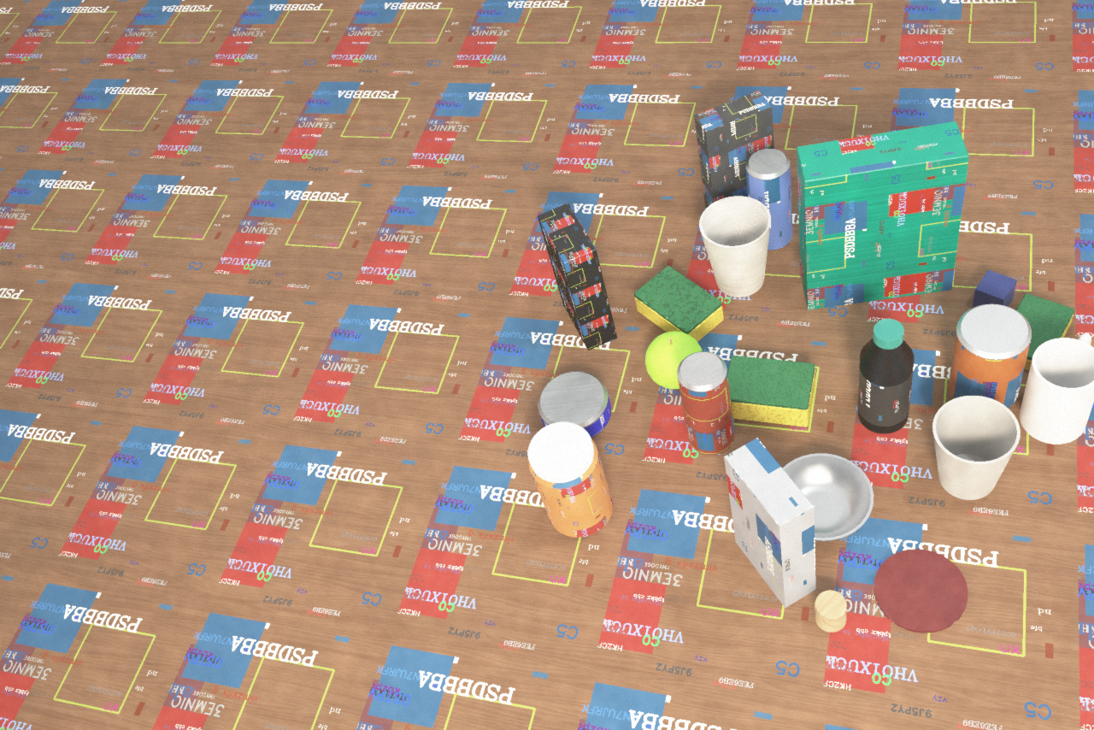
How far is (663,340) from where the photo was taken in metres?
1.31

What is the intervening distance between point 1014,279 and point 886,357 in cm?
25.5

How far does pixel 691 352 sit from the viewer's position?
1.30 metres

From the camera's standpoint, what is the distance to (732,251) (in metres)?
1.33

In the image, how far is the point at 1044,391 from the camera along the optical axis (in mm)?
1146

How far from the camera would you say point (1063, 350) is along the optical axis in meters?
1.17

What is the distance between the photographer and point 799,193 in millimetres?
1278

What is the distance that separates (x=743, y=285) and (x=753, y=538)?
0.38 meters

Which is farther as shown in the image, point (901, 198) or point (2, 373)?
point (2, 373)

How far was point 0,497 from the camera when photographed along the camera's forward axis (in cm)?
145.3

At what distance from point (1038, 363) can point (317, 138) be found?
1.12 meters

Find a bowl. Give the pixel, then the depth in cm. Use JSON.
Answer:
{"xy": [833, 493], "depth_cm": 121.5}

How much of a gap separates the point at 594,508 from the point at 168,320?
73.3 centimetres

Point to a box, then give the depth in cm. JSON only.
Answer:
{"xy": [772, 521], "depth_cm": 103.1}

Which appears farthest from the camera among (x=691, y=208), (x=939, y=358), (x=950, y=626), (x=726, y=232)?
(x=691, y=208)

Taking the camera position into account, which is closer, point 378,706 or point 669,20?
point 378,706

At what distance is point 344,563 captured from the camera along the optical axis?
128.9cm

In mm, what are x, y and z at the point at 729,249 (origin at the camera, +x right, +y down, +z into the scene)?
(216, -137, 1323)

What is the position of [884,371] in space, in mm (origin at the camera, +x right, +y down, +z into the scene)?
(351, 7, 1166)
